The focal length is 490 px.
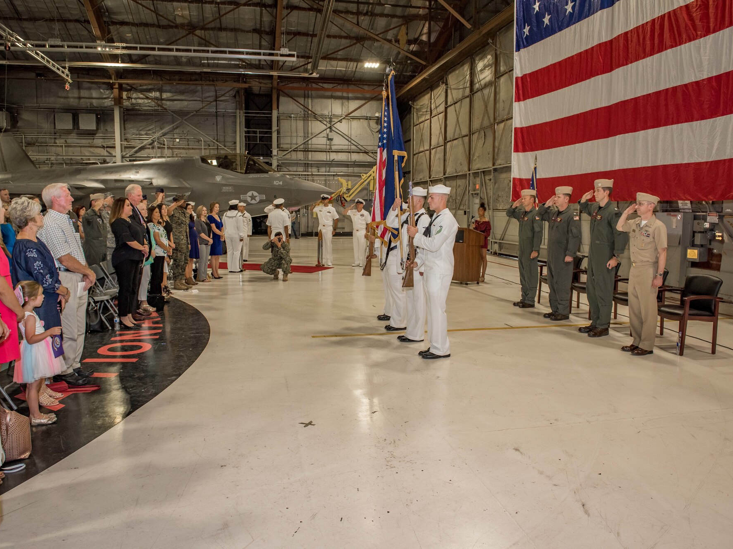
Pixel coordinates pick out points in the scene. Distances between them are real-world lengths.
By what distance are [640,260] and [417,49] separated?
19052mm

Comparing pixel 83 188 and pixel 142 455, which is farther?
pixel 83 188

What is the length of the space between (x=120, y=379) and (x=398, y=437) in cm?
255

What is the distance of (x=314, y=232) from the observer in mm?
26082

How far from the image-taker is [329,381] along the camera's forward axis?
417cm

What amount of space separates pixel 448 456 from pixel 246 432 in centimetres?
130

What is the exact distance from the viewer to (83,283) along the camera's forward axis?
4.17 m

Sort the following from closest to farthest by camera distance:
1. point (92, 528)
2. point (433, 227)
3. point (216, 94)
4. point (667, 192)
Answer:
point (92, 528) < point (433, 227) < point (667, 192) < point (216, 94)

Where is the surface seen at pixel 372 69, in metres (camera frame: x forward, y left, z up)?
(22.91, -0.30, 9.62)

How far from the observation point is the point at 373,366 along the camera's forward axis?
15.0 feet

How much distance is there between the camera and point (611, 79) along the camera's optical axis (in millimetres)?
6937

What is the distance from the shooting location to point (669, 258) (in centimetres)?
872

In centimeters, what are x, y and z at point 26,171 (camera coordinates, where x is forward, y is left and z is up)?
(1566, 1082, 328)

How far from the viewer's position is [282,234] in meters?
9.93

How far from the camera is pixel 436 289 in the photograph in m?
4.73

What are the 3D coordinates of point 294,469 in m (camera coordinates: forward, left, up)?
(2.74, 0.40, -1.09)

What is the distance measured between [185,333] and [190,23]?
56.2 ft

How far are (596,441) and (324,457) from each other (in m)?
1.72

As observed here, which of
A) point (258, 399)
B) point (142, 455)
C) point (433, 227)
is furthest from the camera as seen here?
point (433, 227)

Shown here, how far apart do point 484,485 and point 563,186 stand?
17.7ft

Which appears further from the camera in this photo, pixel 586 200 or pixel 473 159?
pixel 473 159

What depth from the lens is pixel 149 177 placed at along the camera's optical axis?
13.9 m

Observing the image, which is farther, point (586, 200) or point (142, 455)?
point (586, 200)
